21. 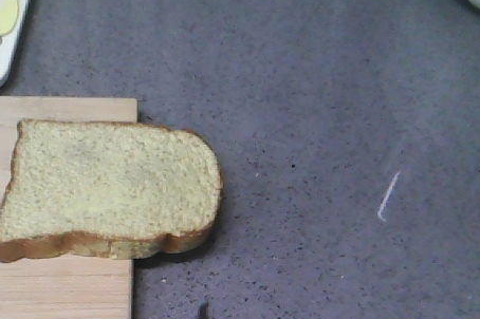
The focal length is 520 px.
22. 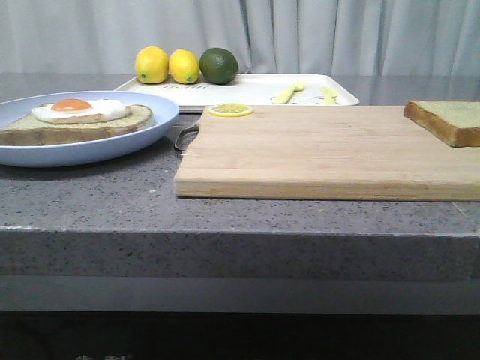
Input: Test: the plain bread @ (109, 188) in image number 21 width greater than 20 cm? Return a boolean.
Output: False
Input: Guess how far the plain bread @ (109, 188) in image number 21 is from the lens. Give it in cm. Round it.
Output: 34 cm
